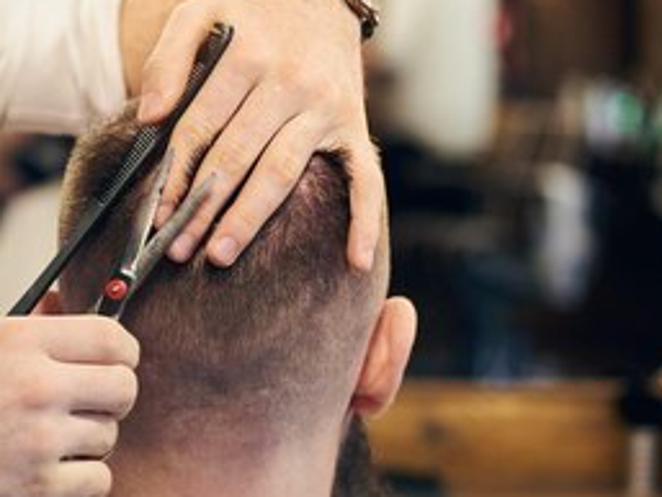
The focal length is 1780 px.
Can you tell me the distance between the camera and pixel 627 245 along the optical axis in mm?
7808

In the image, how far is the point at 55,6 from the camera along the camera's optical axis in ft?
5.83

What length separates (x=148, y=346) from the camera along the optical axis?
1406mm

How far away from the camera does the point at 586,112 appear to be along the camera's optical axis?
10.1 m

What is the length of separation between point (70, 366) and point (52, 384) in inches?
0.7

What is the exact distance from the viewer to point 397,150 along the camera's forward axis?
685 centimetres

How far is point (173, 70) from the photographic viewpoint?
4.67 ft

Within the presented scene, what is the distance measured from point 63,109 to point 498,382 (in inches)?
67.2

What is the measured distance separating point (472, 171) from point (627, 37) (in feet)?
13.7

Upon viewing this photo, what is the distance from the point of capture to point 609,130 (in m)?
9.42

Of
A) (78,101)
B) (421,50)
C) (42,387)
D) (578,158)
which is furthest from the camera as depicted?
(578,158)

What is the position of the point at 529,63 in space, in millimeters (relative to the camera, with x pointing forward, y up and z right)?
(13583, 1406, 1497)

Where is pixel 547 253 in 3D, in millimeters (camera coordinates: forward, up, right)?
(7915, -21, 946)

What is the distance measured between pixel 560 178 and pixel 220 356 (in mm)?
7258

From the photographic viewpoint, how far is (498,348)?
5.86m

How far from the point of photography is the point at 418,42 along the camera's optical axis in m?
6.90

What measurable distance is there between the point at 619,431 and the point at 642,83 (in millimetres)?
6634

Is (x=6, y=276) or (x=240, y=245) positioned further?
(x=6, y=276)

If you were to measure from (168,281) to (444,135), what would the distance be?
223 inches

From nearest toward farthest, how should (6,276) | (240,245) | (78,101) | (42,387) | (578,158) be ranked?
(42,387), (240,245), (78,101), (6,276), (578,158)

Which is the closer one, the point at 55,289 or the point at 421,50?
the point at 55,289

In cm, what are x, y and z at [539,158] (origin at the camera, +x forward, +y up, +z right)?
(915, 46, 106)

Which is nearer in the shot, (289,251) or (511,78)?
(289,251)
